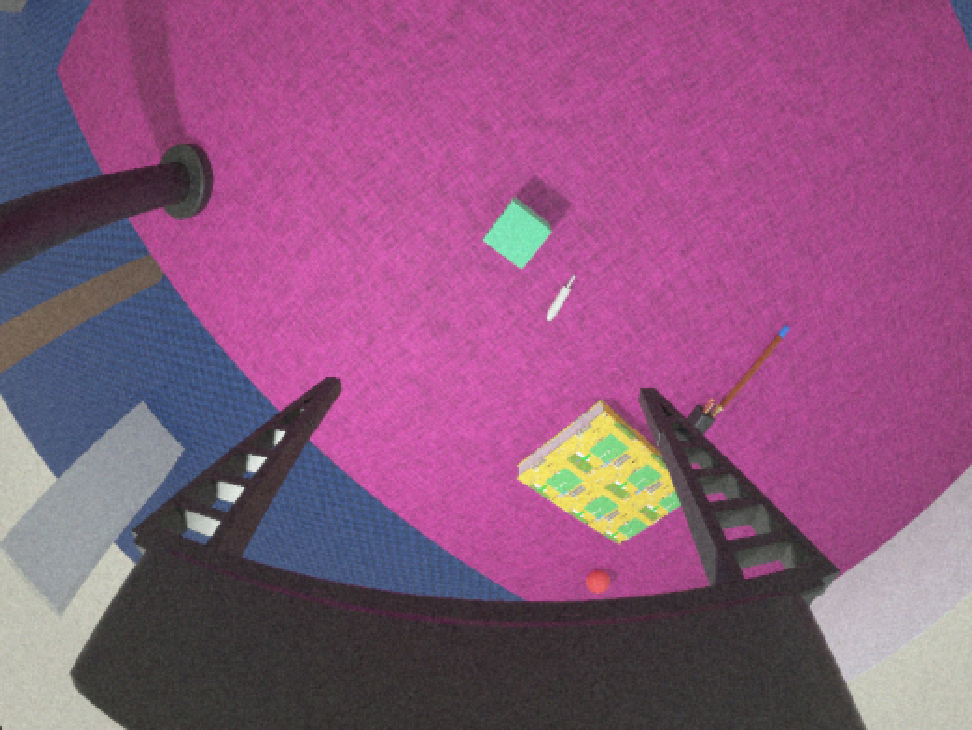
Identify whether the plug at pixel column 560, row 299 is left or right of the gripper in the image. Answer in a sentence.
For alignment with the plug at pixel column 560, row 299, the direction of travel is right.
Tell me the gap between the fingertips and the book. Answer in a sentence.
The gap from the gripper tips to the book is around 414 mm.
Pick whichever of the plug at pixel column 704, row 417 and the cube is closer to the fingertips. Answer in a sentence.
In the comparison of the plug at pixel column 704, row 417 and the cube, the gripper's nearest is the cube.
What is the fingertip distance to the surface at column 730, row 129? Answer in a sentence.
The gap from the gripper tips to the surface at column 730, row 129 is around 381 mm.
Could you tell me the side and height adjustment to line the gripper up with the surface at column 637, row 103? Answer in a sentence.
To line the gripper up with the surface at column 637, row 103, it should move 117 mm right and 119 mm up.
